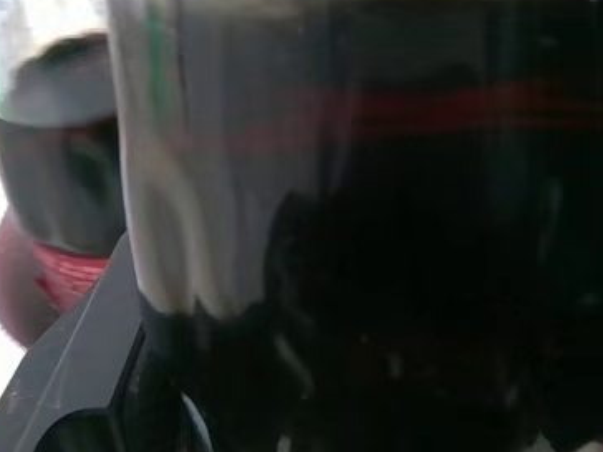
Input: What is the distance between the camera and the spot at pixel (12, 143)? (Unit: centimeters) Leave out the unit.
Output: 12.9
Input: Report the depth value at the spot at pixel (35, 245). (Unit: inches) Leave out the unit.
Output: 5.7
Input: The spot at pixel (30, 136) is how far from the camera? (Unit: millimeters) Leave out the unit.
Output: 126
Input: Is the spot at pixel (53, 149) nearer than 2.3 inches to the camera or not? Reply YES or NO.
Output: NO
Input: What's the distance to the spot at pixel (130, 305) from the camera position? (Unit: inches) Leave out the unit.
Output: 2.8
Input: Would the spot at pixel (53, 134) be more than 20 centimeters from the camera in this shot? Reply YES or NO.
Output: NO
